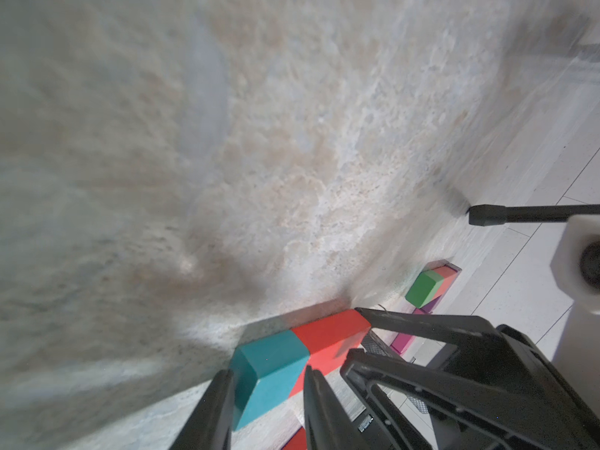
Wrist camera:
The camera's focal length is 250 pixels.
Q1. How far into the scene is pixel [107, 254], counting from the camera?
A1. 1.8 inches

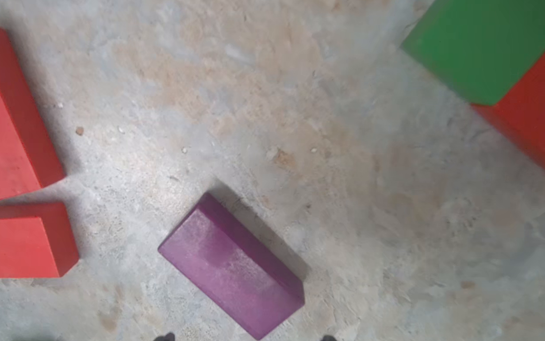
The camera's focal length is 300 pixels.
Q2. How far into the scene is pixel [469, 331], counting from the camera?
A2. 5.6 inches

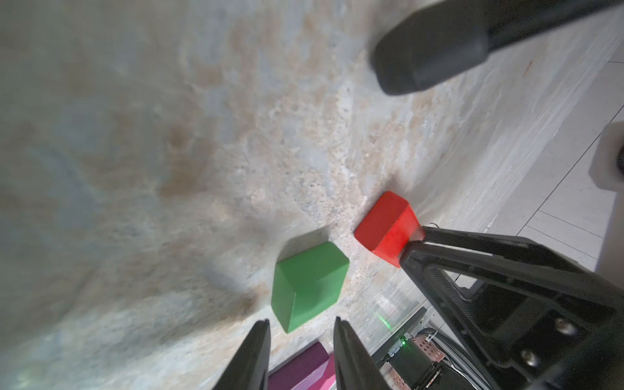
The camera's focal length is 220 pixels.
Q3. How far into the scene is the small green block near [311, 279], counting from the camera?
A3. 3.4 inches

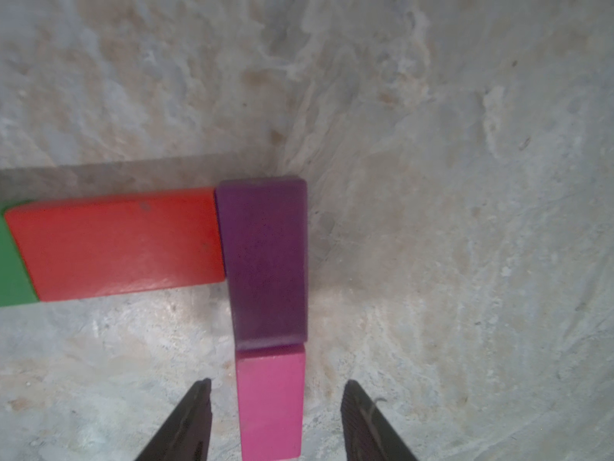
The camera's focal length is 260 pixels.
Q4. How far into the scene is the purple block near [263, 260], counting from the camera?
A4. 3.5 inches

